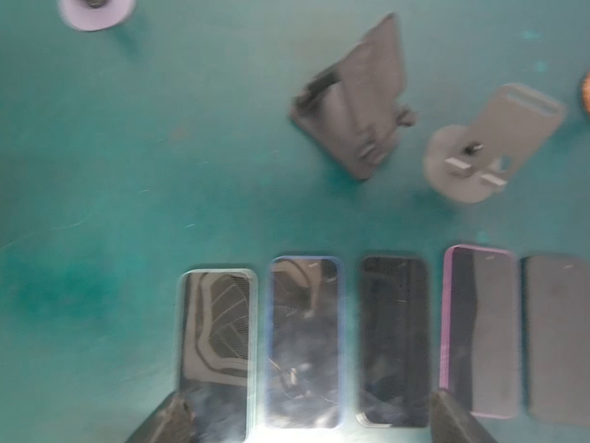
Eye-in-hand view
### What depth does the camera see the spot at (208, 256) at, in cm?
33.2

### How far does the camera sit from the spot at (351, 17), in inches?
15.5

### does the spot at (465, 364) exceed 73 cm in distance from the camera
No.

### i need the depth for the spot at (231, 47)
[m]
0.386

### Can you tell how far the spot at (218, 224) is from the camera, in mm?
339

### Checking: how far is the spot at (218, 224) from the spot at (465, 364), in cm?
27.7

